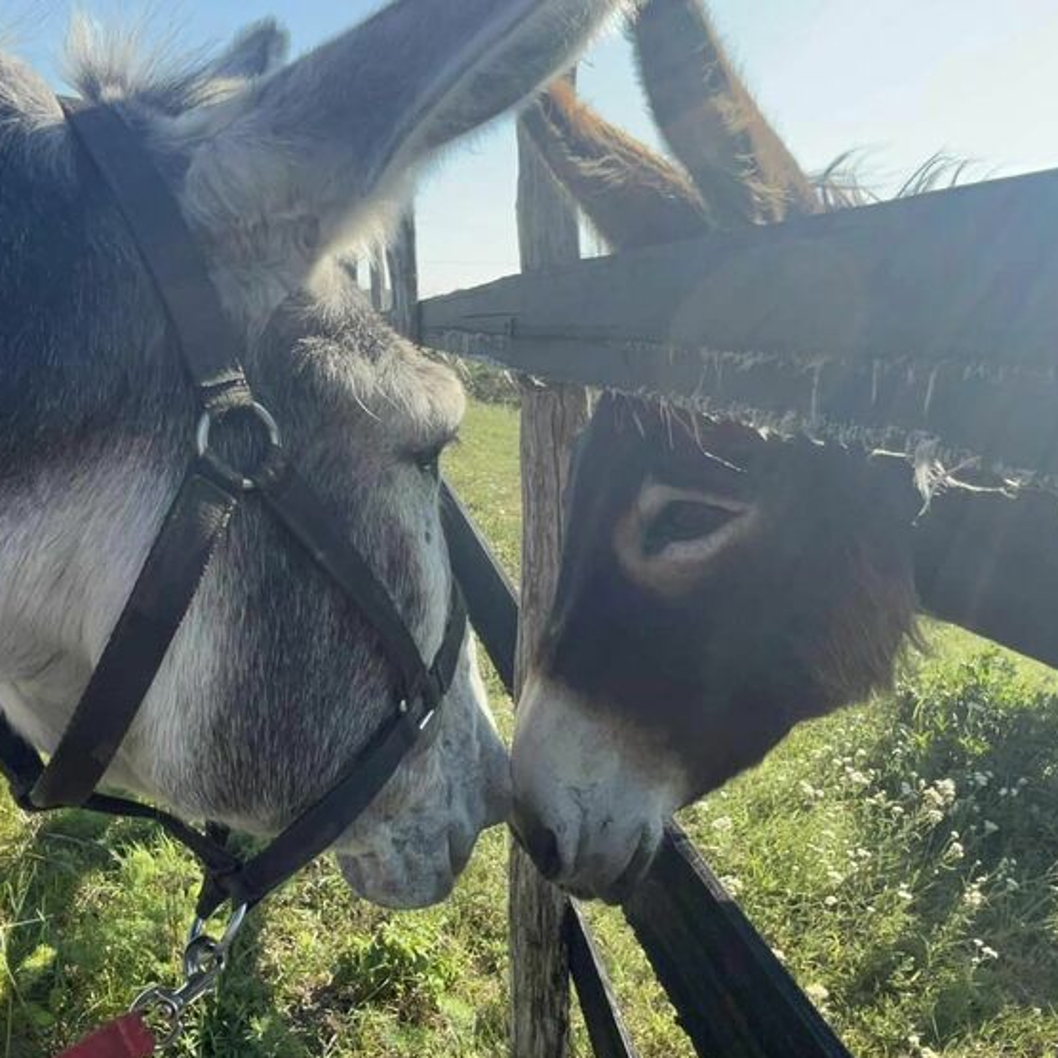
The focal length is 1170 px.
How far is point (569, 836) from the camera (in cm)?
107.4
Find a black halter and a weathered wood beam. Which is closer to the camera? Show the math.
Black halter: pixel (195, 556), depth ≈ 71.9 cm
Weathered wood beam: pixel (543, 571), depth ≈ 131.6 cm
Comparison: 71.9 < 131.6
Closer to the camera: black halter
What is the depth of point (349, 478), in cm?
79.5
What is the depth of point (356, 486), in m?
0.800
